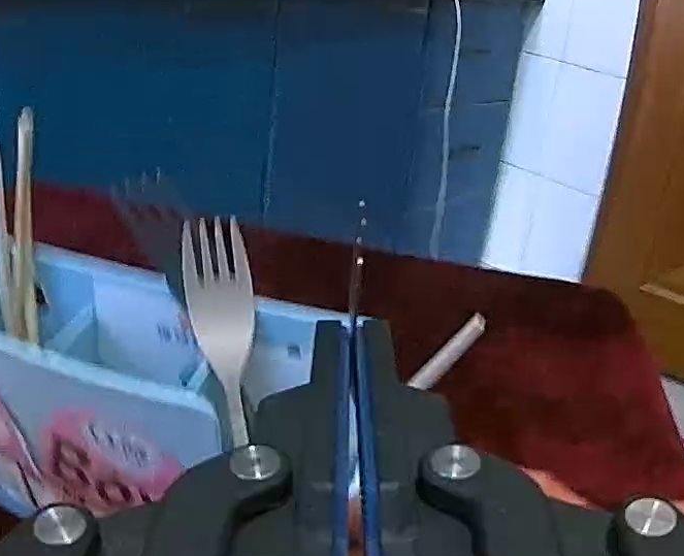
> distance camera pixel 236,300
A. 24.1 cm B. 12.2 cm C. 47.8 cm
A. 24.1 cm
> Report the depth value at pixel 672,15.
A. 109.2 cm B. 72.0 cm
A. 109.2 cm
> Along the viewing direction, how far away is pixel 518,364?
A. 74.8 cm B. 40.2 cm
B. 40.2 cm
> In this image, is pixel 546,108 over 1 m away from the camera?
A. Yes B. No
A. Yes
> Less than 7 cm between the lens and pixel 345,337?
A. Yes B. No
B. No
